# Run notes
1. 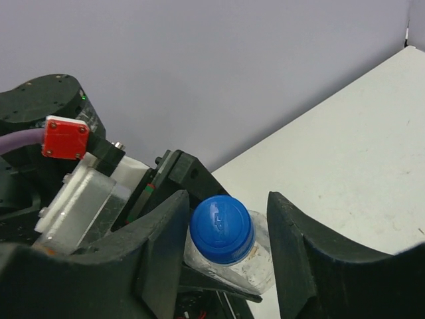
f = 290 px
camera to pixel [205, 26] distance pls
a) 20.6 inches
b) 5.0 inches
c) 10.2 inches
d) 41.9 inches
a)
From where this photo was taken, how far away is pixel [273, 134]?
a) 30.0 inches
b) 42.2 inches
a)
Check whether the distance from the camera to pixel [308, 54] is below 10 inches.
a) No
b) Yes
a)
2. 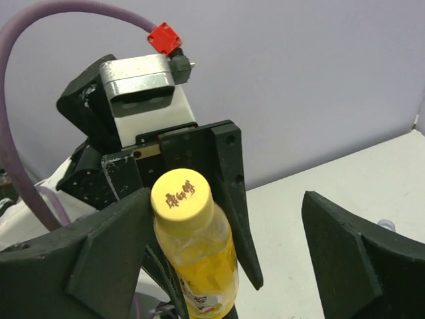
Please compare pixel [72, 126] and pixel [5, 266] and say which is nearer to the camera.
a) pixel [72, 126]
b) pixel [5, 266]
b)
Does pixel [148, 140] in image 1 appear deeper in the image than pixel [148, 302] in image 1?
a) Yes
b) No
a)
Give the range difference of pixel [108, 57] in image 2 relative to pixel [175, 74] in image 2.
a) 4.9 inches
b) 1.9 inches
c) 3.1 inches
c)
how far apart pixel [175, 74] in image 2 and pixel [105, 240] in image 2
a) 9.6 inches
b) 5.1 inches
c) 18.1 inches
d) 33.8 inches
b)
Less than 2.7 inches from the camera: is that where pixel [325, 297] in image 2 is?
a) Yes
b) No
b)
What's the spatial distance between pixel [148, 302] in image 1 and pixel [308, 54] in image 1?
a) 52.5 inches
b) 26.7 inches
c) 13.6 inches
b)
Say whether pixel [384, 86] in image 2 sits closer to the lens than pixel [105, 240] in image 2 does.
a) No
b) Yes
a)
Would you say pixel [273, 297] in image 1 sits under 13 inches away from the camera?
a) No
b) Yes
a)
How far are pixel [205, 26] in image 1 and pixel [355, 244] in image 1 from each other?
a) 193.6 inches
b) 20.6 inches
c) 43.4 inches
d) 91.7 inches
b)
